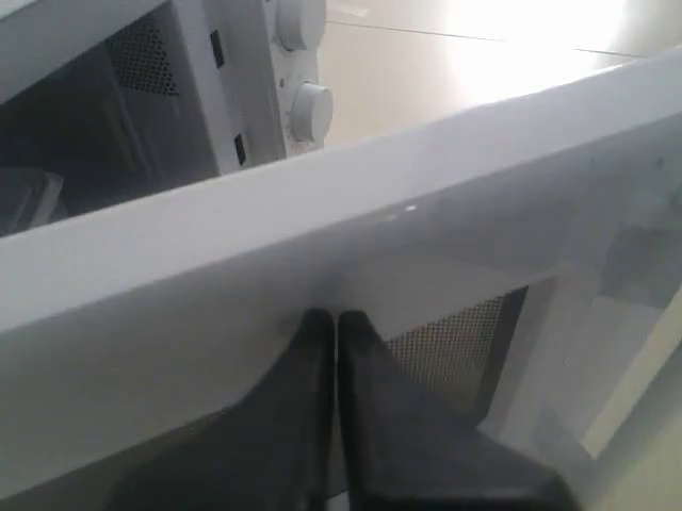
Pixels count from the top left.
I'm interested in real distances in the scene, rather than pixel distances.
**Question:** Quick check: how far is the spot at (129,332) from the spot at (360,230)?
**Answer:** 1.9 in or so.

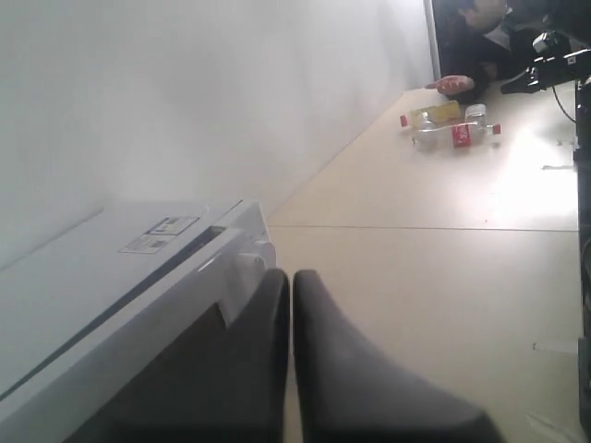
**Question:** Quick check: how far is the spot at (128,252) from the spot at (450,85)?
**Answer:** 59.3 in or so.

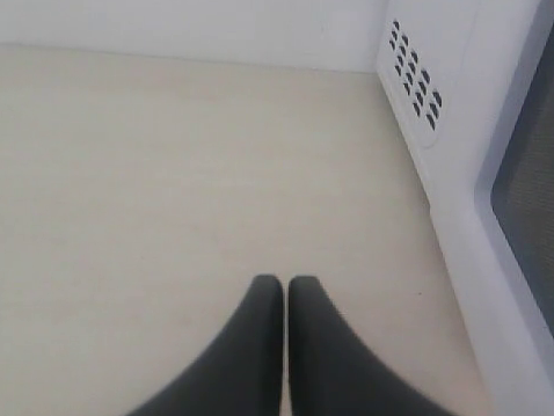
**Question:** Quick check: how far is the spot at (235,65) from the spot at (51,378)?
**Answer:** 17.7 in or so.

